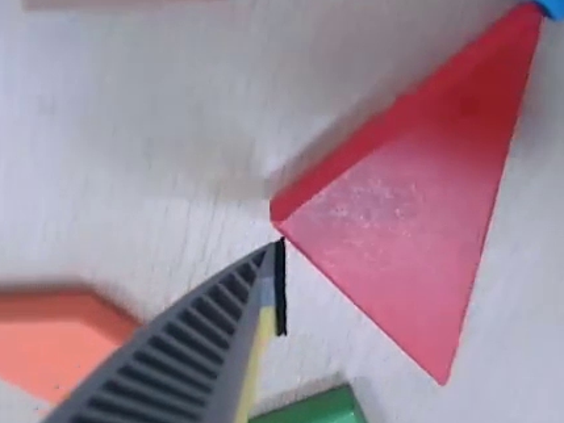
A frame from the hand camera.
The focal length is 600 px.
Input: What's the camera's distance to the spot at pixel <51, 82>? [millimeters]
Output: approx. 114 millimeters
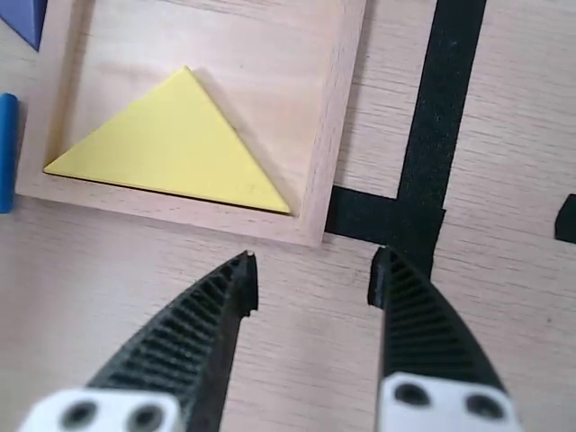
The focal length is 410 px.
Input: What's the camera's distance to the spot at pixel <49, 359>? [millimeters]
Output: approx. 168 millimeters
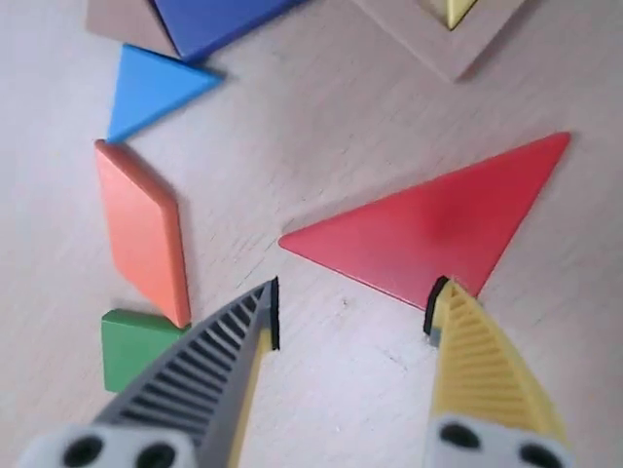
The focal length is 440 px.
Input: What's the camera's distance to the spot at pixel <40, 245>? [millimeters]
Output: approx. 180 millimeters
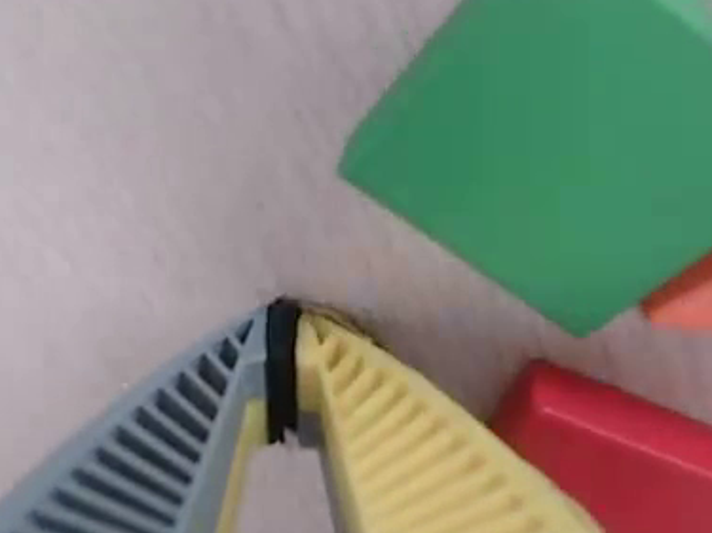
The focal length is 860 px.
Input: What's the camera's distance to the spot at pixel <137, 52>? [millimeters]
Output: approx. 94 millimeters
